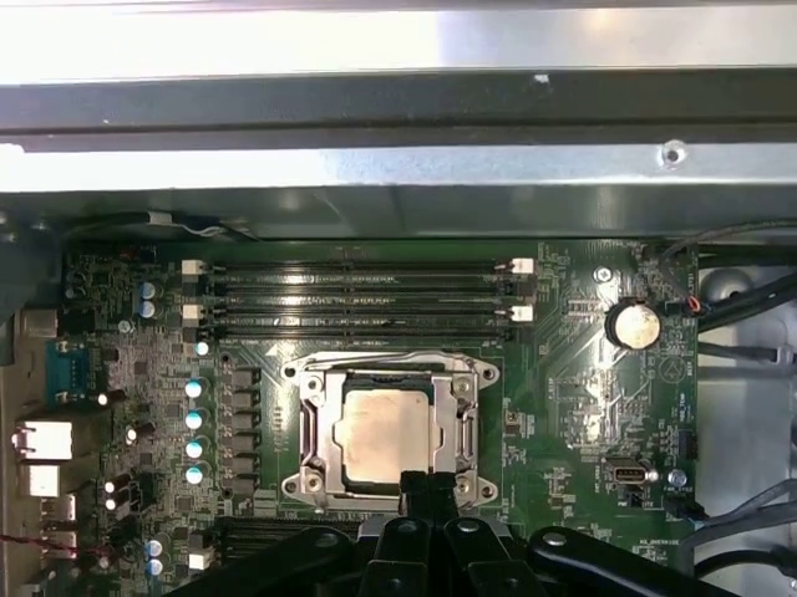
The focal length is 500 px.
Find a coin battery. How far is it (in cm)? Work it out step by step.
Pixel: (631, 323)
Edge pixels: (605, 325), (661, 325)
Size in the image = 661 - 605 = 56 px
Real size: about 2.4 cm
Depth = focal length * real size / size in the image = 500 * 2.4 / 56 = 21.4 cm
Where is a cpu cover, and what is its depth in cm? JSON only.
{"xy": [314, 429], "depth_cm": 23.2}
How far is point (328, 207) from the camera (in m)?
0.167
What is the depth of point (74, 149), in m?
0.087
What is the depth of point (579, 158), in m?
0.083
